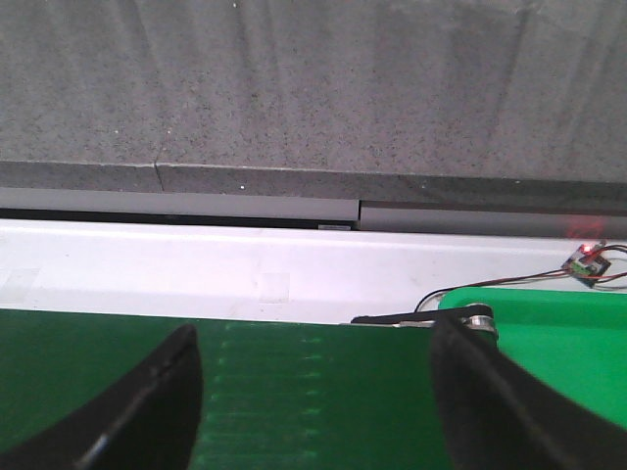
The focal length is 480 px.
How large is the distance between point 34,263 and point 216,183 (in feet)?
0.74

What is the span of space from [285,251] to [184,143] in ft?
0.54

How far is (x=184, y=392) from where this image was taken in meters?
0.10

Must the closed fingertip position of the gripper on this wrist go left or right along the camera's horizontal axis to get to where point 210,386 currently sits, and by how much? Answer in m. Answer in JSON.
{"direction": "left", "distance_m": 0.078}

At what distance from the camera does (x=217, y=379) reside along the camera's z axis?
36.7cm

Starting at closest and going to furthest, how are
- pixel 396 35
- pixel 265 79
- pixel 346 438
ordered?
pixel 346 438, pixel 265 79, pixel 396 35

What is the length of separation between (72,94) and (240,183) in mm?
275

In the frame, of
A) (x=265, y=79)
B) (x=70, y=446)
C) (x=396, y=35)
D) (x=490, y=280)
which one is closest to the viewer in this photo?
(x=70, y=446)

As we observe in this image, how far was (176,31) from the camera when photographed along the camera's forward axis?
747mm

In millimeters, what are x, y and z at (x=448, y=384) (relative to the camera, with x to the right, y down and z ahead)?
(29, 33, 101)

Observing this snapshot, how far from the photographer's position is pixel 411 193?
0.51 m

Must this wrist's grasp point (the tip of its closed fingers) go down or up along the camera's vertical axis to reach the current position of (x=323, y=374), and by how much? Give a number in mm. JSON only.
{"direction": "down", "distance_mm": 83}

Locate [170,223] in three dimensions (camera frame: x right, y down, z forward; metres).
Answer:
(-0.170, 0.000, 0.589)

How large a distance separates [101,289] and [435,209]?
1.237ft

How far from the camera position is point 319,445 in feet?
1.09

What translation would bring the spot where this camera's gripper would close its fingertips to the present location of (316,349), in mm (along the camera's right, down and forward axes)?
(2, 68, 267)

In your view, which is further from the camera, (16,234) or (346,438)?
(16,234)

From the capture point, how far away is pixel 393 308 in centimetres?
49.2

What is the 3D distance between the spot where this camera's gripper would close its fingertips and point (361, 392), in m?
0.26

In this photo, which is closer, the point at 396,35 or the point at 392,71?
the point at 392,71

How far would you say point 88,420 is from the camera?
7.4 cm

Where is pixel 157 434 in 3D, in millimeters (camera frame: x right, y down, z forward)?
(-26, 36, 84)

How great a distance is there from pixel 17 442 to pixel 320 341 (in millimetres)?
225

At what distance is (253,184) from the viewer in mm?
523

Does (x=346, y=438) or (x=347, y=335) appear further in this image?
(x=347, y=335)

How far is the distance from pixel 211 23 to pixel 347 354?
603mm

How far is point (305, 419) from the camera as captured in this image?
1.131 feet
